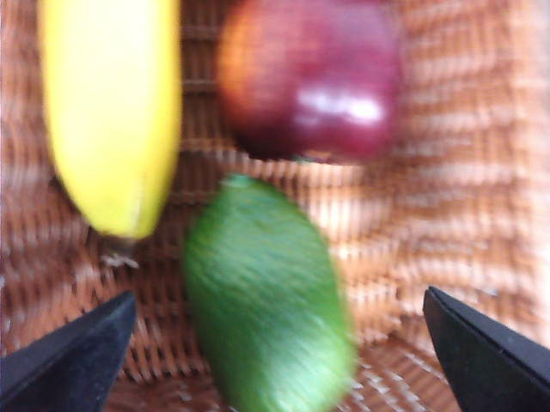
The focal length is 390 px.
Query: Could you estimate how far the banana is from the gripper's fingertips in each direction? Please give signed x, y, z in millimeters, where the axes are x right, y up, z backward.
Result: [-52, 76, 6]
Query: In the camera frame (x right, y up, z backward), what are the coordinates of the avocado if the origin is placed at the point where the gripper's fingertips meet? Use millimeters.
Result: [-4, -3, 10]
